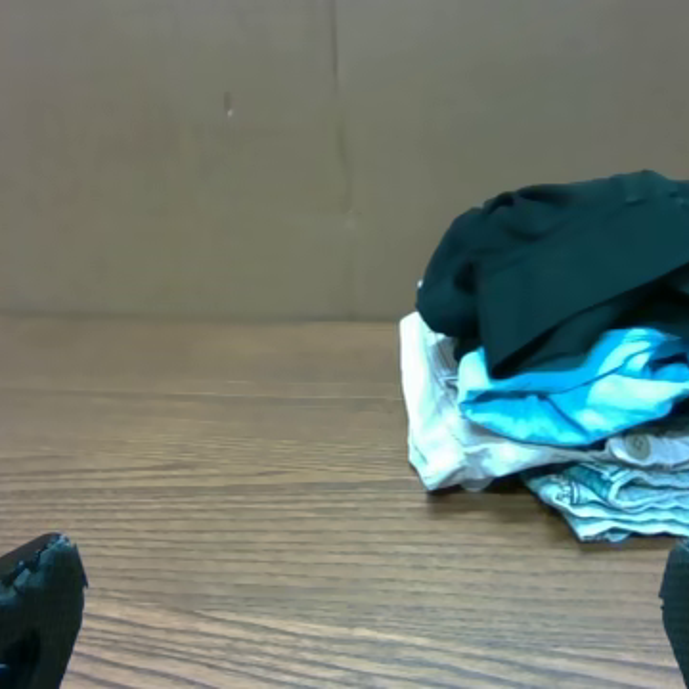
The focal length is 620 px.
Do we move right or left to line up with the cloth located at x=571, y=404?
right

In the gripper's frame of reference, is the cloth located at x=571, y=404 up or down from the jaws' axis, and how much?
down by 99mm

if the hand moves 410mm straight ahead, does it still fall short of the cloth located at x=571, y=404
no

